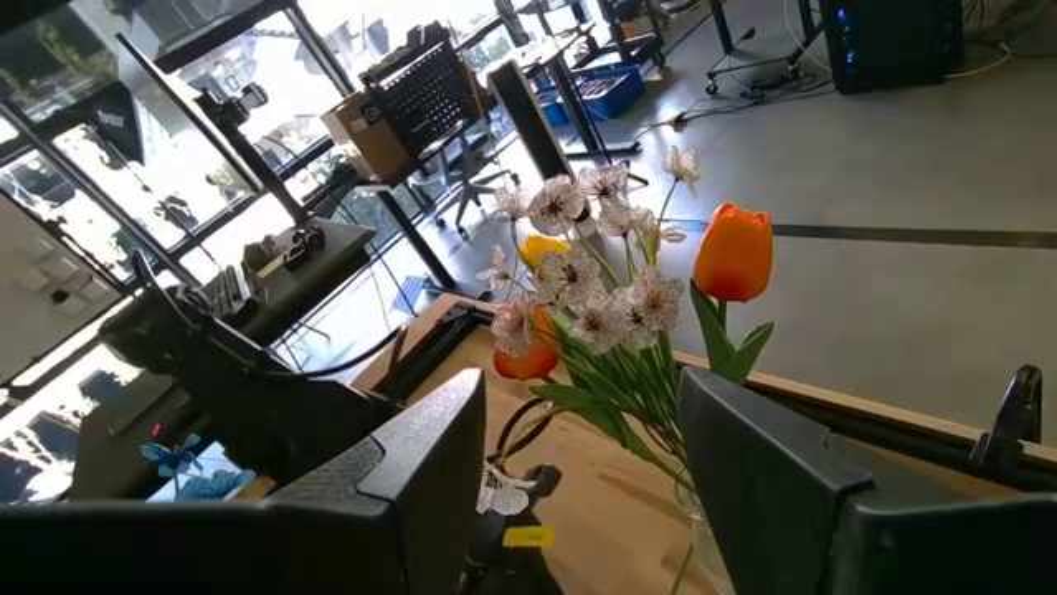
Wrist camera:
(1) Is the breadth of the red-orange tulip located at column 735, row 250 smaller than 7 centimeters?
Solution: Yes.
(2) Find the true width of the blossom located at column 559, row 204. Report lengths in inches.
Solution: roughly 1.2 inches
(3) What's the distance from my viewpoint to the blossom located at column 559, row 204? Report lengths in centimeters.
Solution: Somewhere near 29.1 centimeters.
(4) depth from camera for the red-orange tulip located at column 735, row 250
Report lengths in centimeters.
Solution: Its depth is about 23.6 centimeters.
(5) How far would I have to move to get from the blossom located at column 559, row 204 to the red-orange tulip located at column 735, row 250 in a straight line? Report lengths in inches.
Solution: ~3.9 inches
